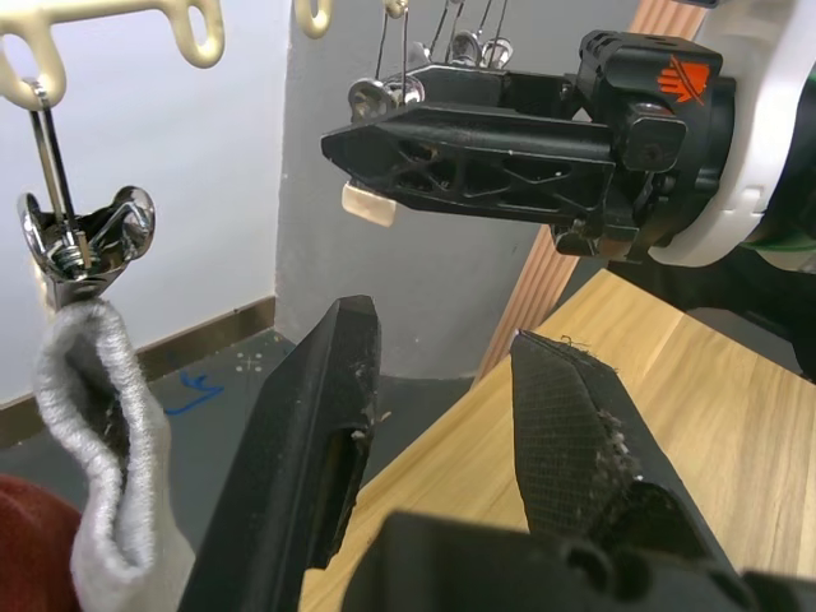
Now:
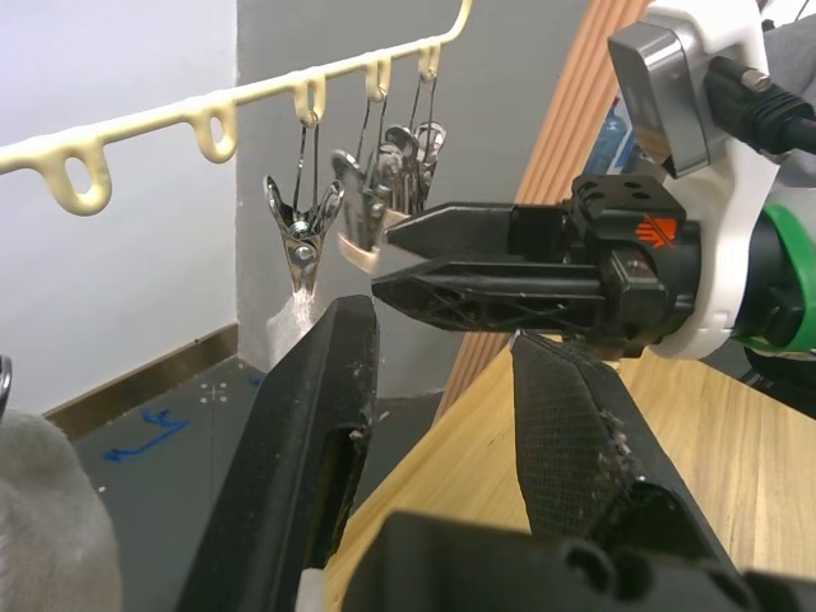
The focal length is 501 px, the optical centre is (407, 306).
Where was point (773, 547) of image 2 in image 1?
out of view
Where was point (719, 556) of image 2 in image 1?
on the gripper
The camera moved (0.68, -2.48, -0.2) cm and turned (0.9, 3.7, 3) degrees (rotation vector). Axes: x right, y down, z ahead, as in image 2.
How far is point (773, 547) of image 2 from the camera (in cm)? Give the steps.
Match in image 1: out of view, so can't triangulate
Depth by eye: about 34.8 cm
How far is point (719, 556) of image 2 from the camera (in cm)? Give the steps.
Match in image 1: it moves with the camera, so can't triangulate
Depth by eye: about 5.8 cm
